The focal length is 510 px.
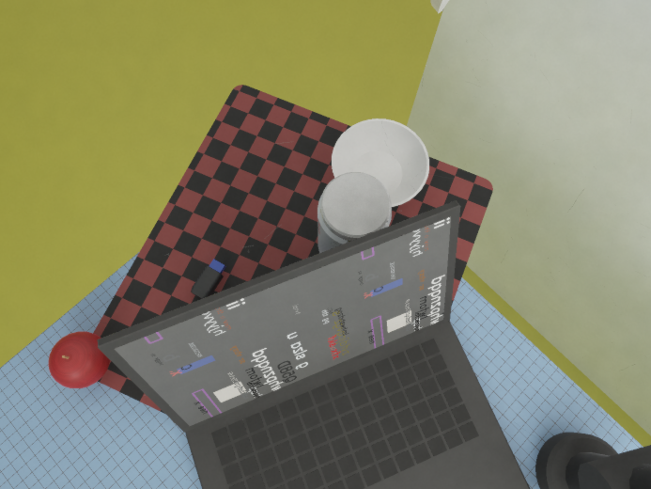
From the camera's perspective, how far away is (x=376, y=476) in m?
0.535

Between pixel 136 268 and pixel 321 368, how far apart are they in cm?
25.1

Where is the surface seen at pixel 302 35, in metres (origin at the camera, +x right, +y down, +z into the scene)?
(-0.076, -0.677, 1.643)

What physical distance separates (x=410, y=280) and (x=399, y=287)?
1.3 cm

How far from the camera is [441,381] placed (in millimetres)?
563

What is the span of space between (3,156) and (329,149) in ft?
4.209

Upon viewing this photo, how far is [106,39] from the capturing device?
64.18 inches

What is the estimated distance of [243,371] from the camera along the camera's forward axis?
501 mm

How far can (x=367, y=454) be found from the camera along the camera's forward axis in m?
0.541

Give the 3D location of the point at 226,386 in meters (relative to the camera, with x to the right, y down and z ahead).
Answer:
(-0.098, 0.141, 0.509)

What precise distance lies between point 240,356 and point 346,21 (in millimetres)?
1455

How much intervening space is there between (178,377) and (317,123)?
1.207ft

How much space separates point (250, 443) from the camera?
543 mm

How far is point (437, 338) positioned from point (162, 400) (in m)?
0.298

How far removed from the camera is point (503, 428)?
1.848ft

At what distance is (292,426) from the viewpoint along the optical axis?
1.798 feet

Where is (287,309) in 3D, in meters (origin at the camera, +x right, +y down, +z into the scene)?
(-0.033, 0.058, 0.453)

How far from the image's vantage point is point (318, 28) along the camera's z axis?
1652 mm
